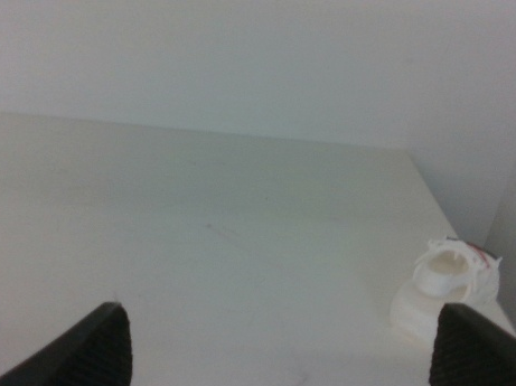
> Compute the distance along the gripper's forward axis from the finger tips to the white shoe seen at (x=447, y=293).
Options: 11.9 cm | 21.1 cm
21.1 cm
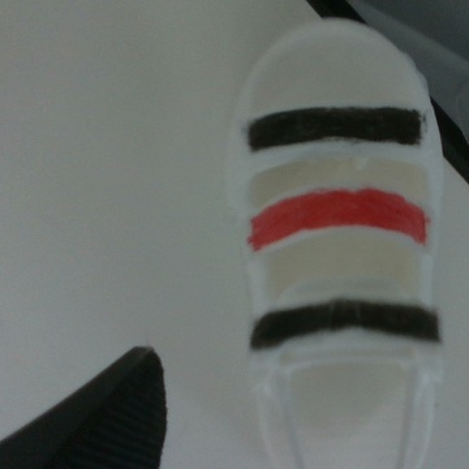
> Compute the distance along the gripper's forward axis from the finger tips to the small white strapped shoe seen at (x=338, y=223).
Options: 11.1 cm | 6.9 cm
6.9 cm
